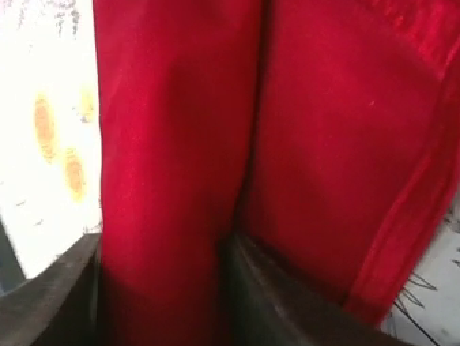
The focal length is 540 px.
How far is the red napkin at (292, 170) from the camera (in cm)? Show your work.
True span ≈ 7.5 cm
Edges: (102, 169), (459, 172)
Span in the image = √((459 - 102)² + (172 - 169)²) = 357 px
Depth = focal length · true span / span in the image = 540 · 7.5 / 357 = 11.3 cm
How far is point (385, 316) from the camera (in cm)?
11.4
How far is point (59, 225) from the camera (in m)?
0.277
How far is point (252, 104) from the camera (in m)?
0.129
